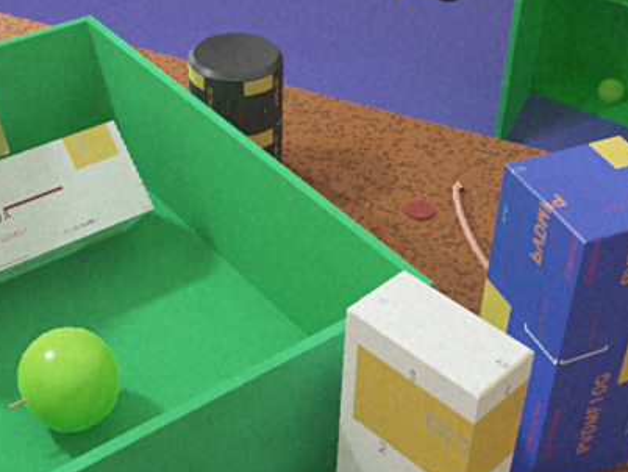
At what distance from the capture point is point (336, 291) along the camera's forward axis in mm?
682

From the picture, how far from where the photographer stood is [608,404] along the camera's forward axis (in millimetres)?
613

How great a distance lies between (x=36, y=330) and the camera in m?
0.734

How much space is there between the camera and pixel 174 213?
841 millimetres

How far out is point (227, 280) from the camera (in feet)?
2.560

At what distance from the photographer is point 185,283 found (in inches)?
30.56
